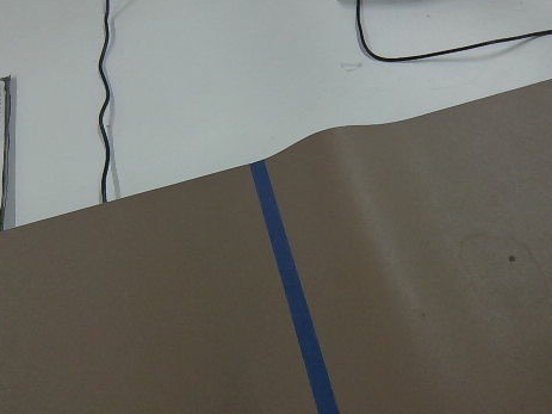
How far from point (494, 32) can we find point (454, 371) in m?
0.403

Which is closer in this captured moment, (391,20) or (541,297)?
(541,297)

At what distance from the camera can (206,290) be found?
317mm

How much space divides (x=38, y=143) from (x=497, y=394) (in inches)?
18.66

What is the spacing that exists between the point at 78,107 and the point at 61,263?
278mm

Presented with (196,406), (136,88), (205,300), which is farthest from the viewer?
(136,88)

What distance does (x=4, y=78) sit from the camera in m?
0.614

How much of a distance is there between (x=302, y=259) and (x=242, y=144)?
0.222 m

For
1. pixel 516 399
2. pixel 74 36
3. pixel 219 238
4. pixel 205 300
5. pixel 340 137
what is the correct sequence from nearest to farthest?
pixel 516 399 < pixel 205 300 < pixel 219 238 < pixel 340 137 < pixel 74 36

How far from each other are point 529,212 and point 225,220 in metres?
0.179

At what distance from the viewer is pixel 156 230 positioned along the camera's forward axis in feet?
1.132

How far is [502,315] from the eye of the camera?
0.283 m

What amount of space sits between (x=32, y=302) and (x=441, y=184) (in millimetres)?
253

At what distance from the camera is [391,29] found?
57.7 centimetres

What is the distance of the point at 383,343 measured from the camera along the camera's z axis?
0.932 ft

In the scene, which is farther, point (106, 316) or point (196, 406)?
point (106, 316)

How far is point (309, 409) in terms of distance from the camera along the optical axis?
27.1 centimetres

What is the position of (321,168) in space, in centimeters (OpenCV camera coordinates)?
(2.9, -2.4, 35.2)

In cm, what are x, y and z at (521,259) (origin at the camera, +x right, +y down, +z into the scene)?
(13.5, 2.9, 29.9)

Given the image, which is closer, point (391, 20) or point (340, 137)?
point (340, 137)

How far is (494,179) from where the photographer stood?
0.331m

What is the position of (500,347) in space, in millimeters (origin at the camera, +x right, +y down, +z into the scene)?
(113, 71, 273)

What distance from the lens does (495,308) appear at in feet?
0.937
